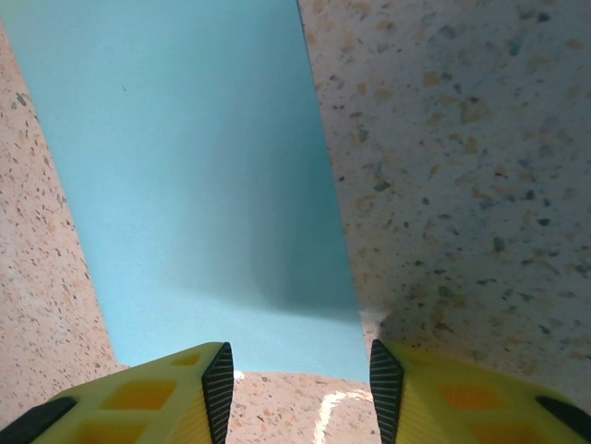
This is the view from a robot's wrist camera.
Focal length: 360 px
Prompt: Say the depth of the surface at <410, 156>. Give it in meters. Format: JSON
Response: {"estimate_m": 0.075}

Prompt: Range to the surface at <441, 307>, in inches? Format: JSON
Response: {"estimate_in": 3.3}

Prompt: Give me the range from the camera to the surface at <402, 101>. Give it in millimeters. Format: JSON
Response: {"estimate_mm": 72}

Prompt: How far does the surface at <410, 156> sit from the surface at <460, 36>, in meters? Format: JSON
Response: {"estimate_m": 0.023}

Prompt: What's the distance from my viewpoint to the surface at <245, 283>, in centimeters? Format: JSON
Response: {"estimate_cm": 10.9}

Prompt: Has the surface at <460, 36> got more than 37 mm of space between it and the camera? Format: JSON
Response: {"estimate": true}

